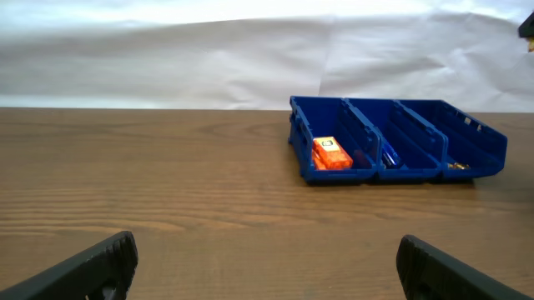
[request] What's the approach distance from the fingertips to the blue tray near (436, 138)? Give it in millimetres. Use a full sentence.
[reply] Along the gripper's pointing direction, the blue tray near (436, 138) lies ahead of the fingertips by 302 millimetres.
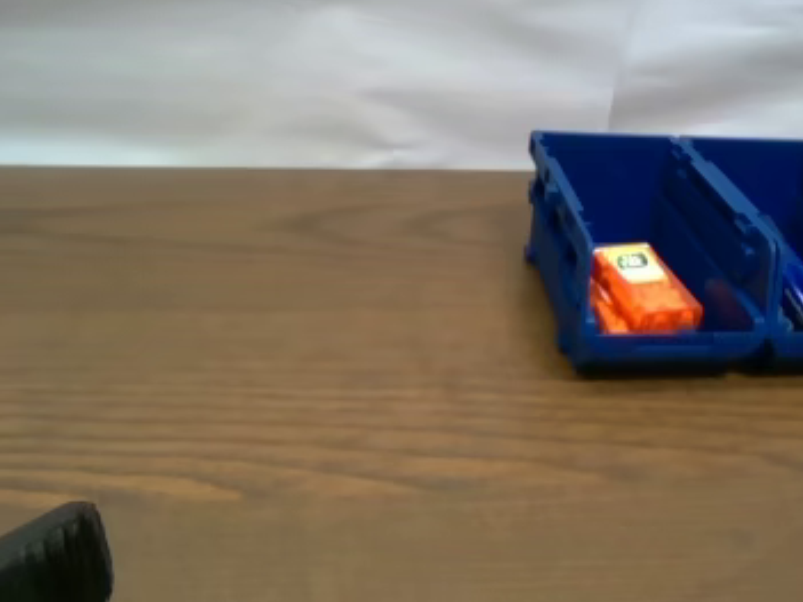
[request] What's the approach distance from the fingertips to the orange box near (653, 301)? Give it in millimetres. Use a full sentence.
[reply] Along the gripper's pointing direction, the orange box near (653, 301) lies ahead of the fingertips by 277 millimetres.
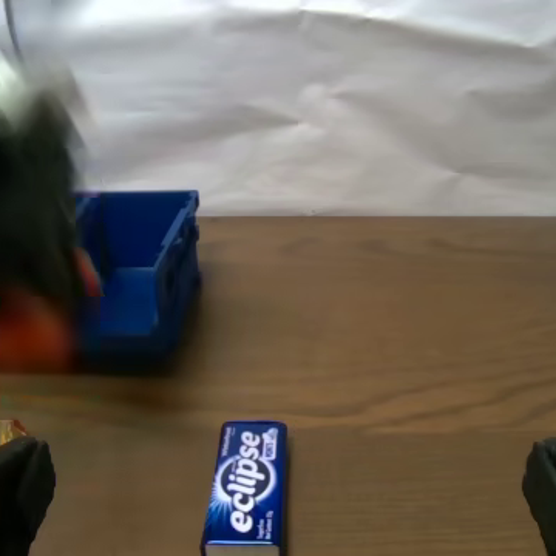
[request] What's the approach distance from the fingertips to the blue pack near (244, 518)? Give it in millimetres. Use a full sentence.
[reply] Along the gripper's pointing direction, the blue pack near (244, 518) lies ahead of the fingertips by 87 millimetres.
